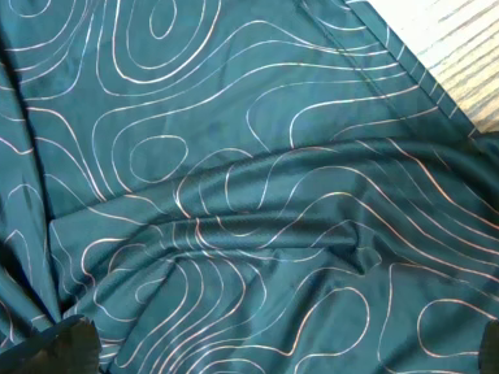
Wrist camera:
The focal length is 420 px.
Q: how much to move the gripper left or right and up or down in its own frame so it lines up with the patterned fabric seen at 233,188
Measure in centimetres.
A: You'd move 3.5 cm to the left and 4.0 cm down.
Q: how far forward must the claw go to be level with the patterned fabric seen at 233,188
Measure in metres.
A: Still 0.166 m.
